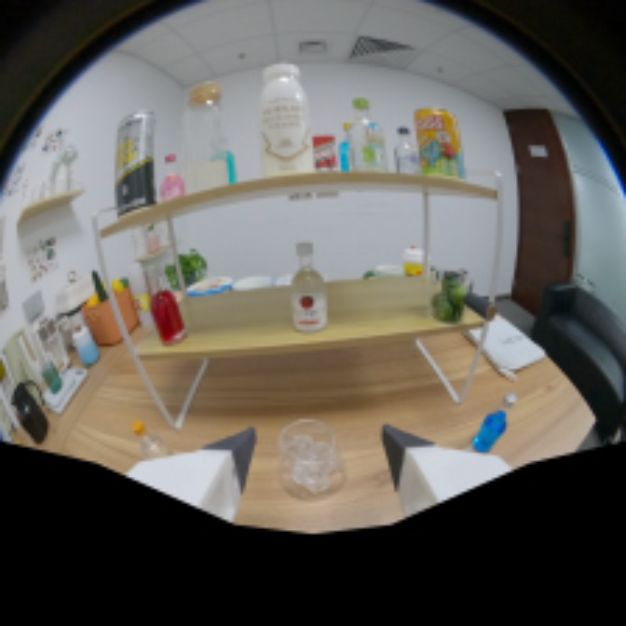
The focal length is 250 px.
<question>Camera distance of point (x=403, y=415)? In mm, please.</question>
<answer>342</answer>
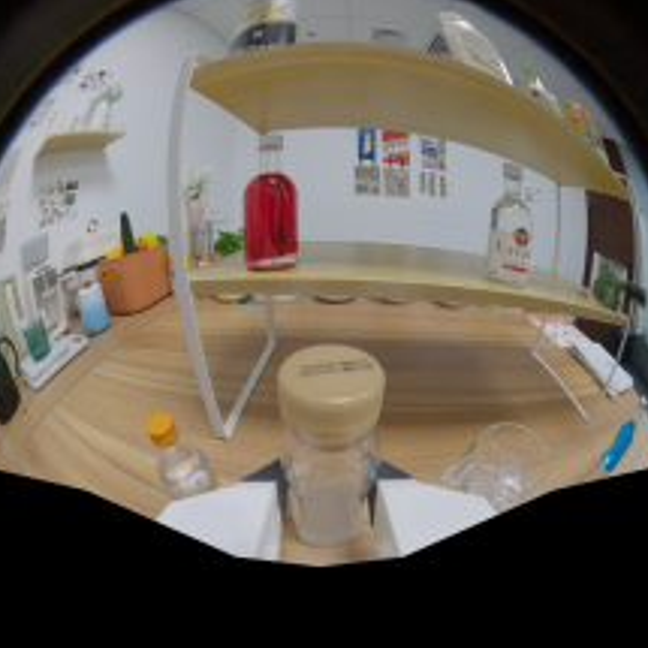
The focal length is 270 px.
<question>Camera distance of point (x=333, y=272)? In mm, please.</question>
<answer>170</answer>
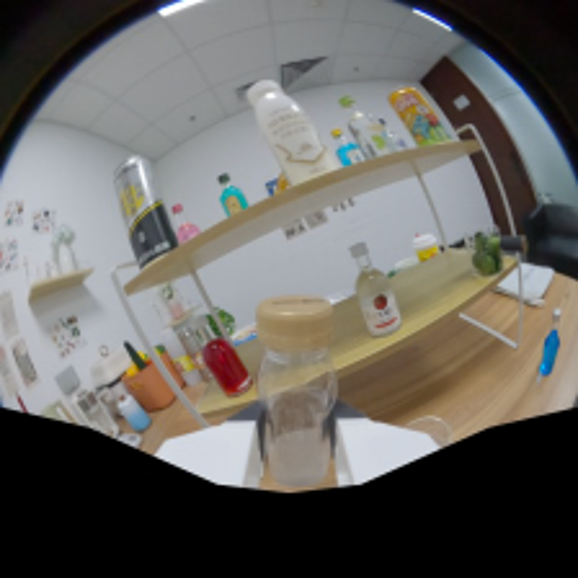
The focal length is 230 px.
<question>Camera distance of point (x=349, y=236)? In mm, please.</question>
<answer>1974</answer>
